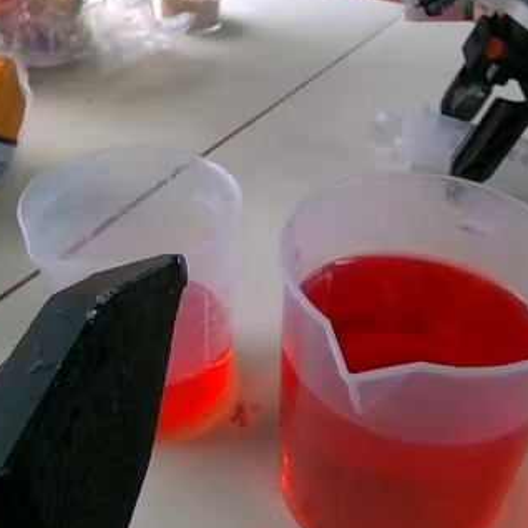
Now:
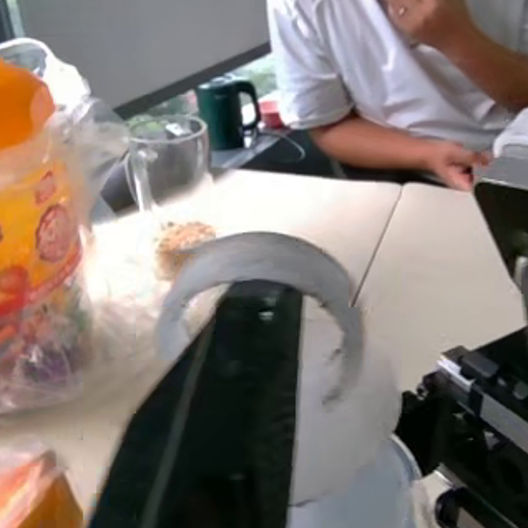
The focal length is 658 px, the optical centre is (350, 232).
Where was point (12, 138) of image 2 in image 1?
out of view
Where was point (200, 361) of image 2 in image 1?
on the gripper
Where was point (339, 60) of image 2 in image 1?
out of view
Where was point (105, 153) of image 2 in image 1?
out of view
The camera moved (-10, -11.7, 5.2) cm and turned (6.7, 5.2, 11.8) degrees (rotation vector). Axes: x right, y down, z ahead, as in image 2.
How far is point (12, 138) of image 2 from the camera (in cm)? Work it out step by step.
In image 1: out of view, so can't triangulate
Depth by eye ≈ 37.2 cm
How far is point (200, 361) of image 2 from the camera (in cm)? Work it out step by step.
In image 1: it moves with the camera, so can't triangulate
Depth by eye ≈ 7.7 cm
